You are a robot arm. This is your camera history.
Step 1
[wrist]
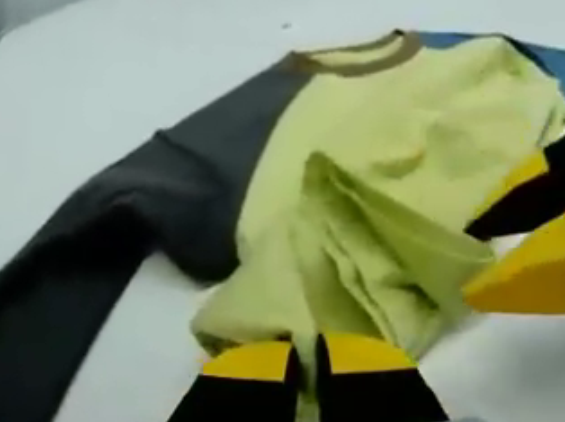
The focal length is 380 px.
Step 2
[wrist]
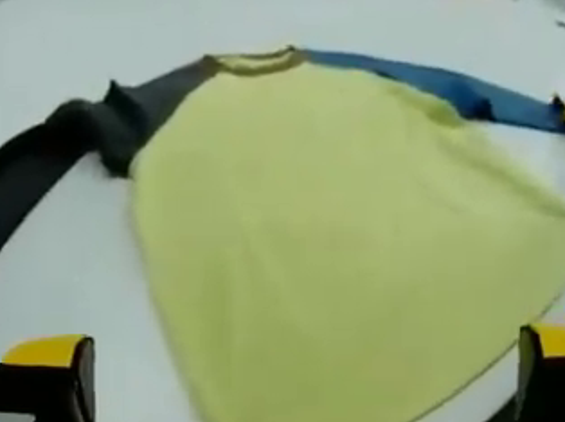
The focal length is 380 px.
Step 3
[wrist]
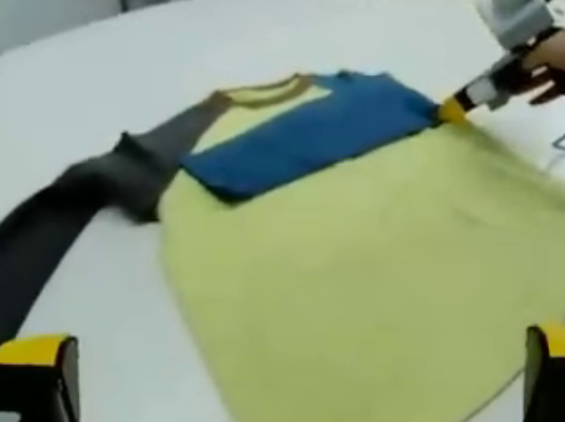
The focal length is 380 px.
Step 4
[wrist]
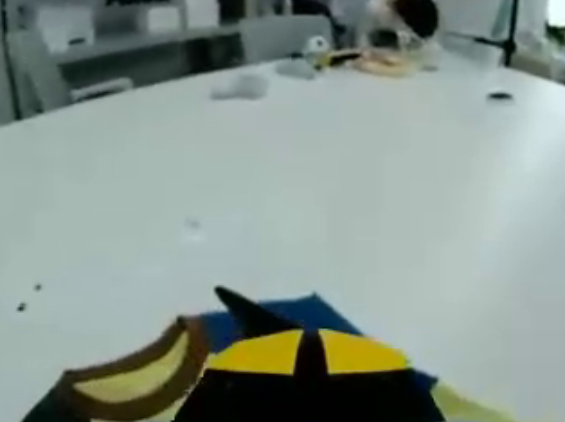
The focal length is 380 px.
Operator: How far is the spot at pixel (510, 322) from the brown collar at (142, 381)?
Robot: 0.340 m
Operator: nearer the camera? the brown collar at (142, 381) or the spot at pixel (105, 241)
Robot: the brown collar at (142, 381)
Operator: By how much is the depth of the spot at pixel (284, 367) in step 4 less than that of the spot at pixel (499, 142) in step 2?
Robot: 0.283 m
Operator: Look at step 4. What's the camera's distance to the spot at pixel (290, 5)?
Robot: 2.678 m
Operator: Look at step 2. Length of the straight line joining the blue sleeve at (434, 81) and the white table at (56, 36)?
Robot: 0.596 m
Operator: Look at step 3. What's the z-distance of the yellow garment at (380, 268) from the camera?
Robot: 0.264 m
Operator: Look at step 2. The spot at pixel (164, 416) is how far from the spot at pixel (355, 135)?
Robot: 0.287 m
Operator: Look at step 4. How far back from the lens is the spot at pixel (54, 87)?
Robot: 1.177 m
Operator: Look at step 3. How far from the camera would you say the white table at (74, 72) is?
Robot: 0.586 m
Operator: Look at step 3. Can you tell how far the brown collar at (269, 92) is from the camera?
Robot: 0.468 m
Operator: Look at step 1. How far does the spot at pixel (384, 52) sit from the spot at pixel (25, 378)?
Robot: 0.360 m
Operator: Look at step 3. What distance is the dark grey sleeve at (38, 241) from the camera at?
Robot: 0.287 m
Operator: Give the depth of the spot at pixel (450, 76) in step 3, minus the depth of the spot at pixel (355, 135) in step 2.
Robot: 0.151 m
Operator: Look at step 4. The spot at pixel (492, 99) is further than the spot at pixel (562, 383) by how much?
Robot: 0.718 m
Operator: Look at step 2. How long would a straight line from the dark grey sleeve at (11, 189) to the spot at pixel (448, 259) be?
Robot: 0.355 m
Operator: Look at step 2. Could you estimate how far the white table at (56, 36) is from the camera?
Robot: 0.507 m
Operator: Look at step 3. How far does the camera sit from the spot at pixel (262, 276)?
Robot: 0.265 m
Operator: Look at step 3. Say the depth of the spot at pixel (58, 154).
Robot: 0.389 m
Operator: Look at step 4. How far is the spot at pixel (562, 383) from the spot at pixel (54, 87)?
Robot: 1.553 m
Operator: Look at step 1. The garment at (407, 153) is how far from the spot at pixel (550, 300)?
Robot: 0.130 m
